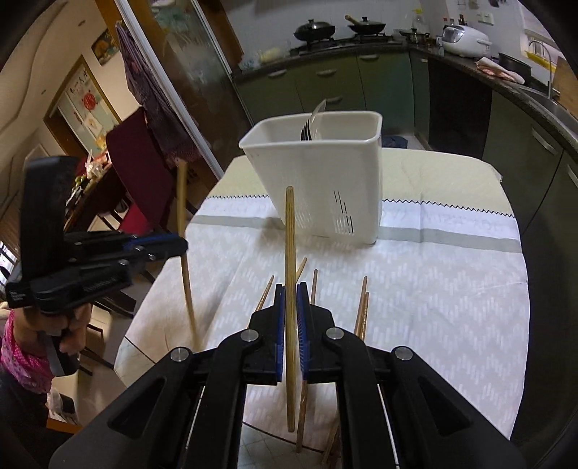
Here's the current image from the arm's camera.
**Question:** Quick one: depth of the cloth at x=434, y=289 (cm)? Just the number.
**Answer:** 21.7

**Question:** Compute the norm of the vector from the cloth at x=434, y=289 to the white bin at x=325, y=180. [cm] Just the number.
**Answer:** 17.9

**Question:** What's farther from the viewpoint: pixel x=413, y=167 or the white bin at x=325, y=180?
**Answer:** pixel x=413, y=167

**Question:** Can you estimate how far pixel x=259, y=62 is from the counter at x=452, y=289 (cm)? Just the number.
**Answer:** 185.6

